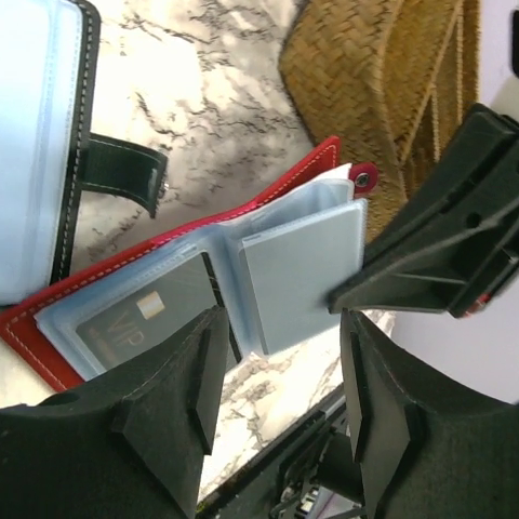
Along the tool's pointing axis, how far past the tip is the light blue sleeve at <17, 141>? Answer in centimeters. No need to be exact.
3

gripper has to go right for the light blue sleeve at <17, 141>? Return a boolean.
False

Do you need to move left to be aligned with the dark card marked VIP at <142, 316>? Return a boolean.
True

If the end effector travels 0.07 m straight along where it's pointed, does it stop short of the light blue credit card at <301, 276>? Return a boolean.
False

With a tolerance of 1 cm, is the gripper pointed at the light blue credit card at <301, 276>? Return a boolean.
False

